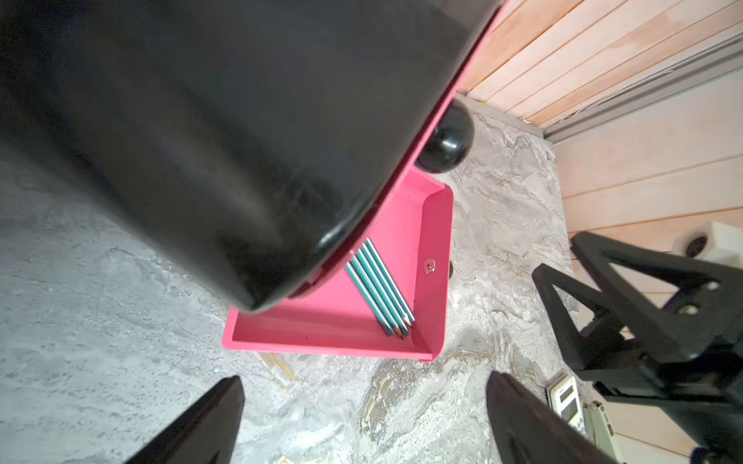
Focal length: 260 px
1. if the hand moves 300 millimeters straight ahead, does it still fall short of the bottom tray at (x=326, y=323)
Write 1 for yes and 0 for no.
0
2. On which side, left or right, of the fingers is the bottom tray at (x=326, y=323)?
For alignment with the bottom tray at (x=326, y=323), the direction of travel is left.
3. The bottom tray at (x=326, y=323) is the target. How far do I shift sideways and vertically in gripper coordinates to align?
Aligning the claw with the bottom tray at (x=326, y=323) in the tool frame takes 35 millimeters left and 84 millimeters down.
